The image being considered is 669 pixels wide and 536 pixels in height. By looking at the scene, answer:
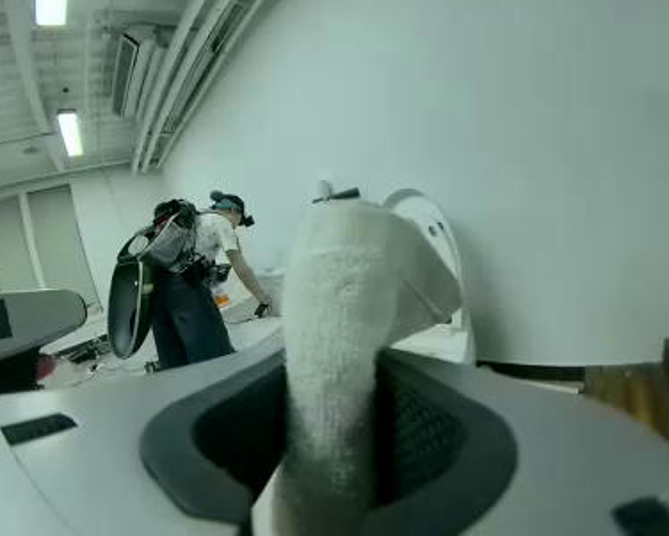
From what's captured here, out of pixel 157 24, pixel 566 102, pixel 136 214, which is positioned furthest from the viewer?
pixel 136 214

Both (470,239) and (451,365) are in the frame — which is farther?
(470,239)

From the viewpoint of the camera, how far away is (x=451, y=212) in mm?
1121

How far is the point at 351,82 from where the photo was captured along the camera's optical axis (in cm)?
118.6

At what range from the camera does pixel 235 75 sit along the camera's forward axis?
181.8cm

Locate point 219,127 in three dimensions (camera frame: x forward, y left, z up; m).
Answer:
(2.248, 1.127, 1.332)

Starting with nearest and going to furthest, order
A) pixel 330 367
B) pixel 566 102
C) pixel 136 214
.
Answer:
pixel 330 367 < pixel 566 102 < pixel 136 214

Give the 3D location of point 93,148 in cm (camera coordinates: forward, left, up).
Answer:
(303.2, 377.0, 167.1)

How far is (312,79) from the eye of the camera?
4.403ft

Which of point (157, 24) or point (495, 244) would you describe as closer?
point (495, 244)

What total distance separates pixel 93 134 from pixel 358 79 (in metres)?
3.877

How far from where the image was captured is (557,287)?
36.27 inches

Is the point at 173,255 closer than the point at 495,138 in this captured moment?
No

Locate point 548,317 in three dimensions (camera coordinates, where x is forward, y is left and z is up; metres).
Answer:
(0.982, -0.892, -0.243)

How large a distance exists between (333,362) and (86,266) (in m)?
5.100

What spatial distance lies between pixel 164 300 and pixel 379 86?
4.678ft

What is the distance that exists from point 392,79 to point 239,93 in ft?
4.808

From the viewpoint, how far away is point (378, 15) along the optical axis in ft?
3.061

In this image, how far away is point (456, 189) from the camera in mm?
1065

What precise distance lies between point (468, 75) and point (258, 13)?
5.506 feet

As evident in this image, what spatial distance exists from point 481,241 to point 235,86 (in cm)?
220.2

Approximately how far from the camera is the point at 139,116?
2396 mm

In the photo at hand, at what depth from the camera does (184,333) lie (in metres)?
1.145
